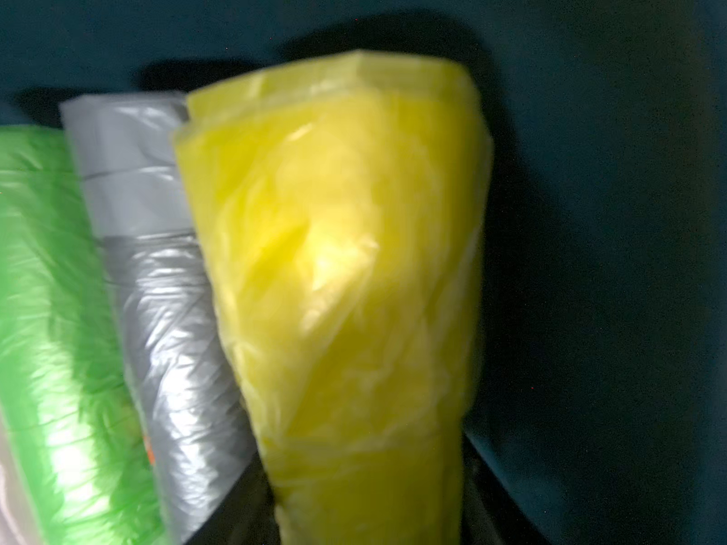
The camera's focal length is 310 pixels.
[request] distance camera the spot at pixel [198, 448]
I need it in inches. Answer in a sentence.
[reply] Its depth is about 3.2 inches.
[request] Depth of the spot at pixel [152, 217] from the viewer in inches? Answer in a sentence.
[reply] The spot at pixel [152, 217] sits about 2.8 inches away.
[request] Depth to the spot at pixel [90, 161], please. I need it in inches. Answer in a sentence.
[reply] I'd estimate 2.8 inches.
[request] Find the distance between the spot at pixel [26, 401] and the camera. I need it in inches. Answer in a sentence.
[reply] I'd estimate 3.5 inches.
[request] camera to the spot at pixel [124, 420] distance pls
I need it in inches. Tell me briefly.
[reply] About 3.6 inches from the camera.
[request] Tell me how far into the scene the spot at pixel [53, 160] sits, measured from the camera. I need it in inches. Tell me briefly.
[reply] 3.0 inches.
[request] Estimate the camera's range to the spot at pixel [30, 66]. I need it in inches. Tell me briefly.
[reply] About 2.9 inches.
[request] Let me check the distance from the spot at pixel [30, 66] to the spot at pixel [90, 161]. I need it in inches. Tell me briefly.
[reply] Close to 1.2 inches.
